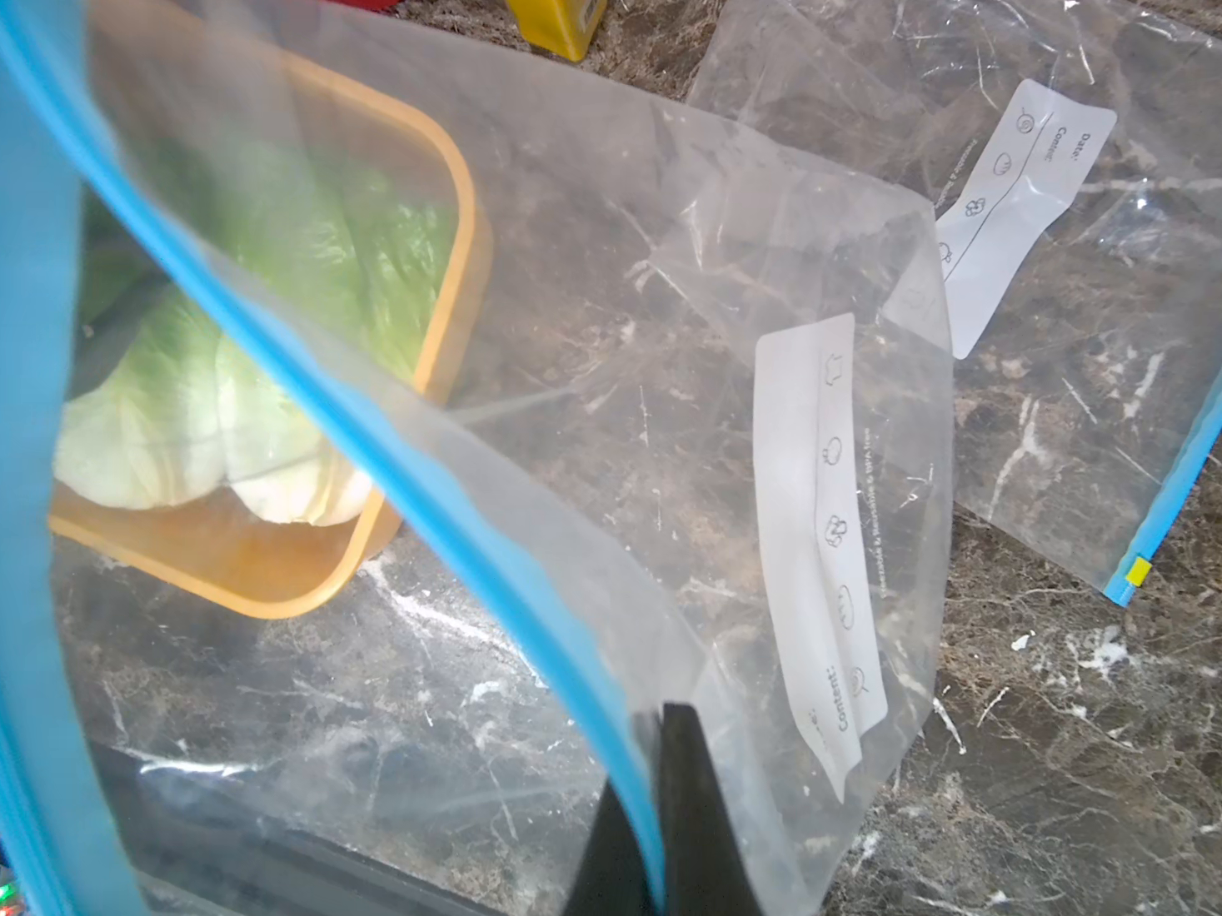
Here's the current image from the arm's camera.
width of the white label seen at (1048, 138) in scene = 0.049 m
